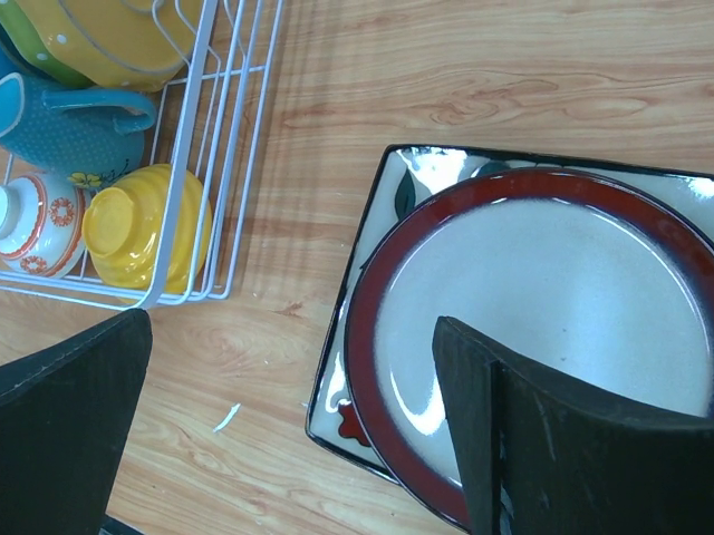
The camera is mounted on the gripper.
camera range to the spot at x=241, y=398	36.6 cm
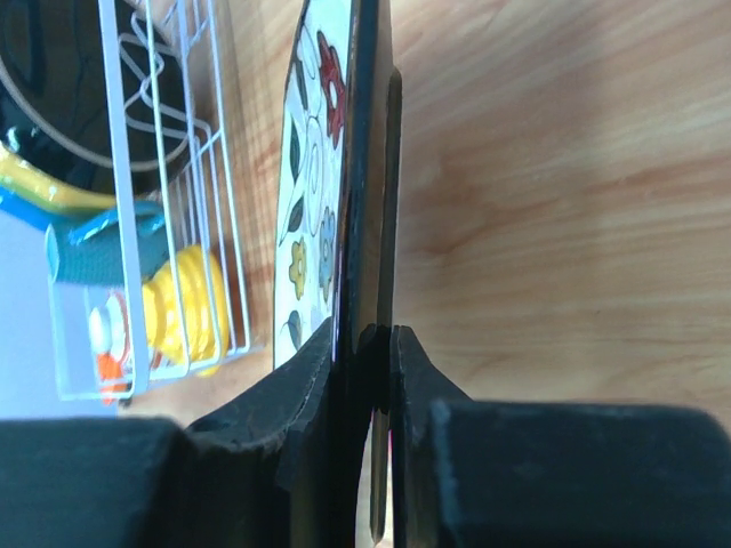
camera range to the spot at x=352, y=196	11.4 cm
